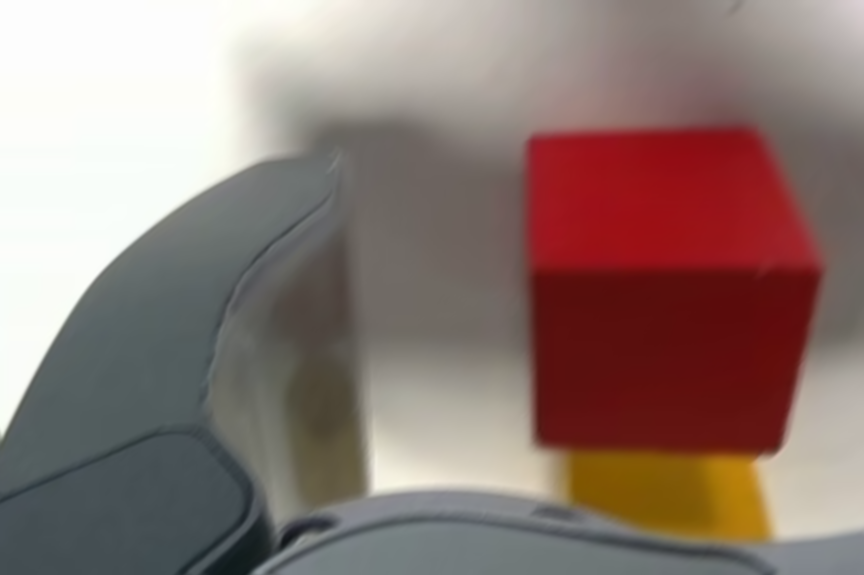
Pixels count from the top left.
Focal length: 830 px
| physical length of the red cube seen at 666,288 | 0.05 m |
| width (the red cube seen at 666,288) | 0.04 m |
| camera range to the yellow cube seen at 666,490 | 0.17 m |
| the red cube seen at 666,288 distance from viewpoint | 0.12 m |
